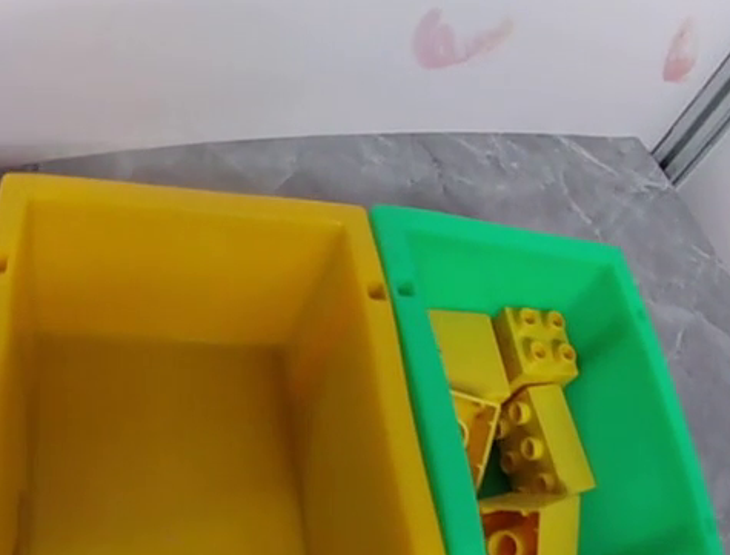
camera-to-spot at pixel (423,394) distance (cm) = 18
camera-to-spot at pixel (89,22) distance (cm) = 23
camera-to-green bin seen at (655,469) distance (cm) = 22
